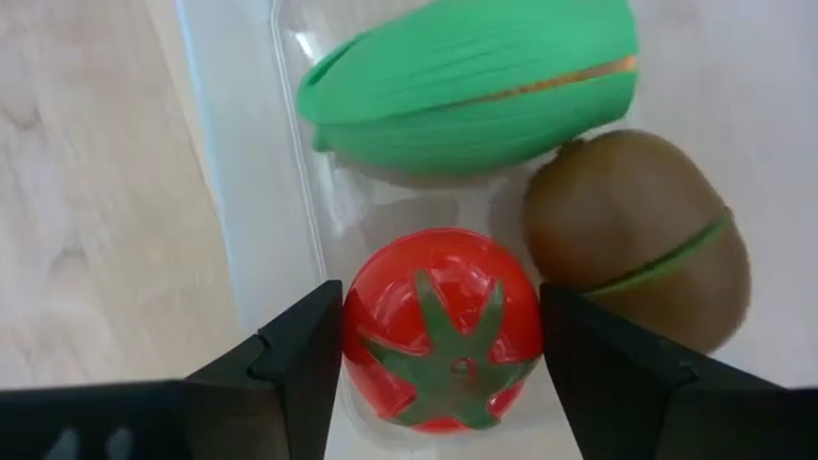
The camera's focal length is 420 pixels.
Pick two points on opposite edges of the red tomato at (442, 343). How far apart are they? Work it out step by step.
Physical span ≈ 5.0 cm
Edge pixels: (442, 229), (442, 432)
Apparent span = 432 − 229 = 203 px
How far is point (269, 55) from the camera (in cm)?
14.0
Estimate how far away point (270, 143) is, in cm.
14.0
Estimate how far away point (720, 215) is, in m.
0.095
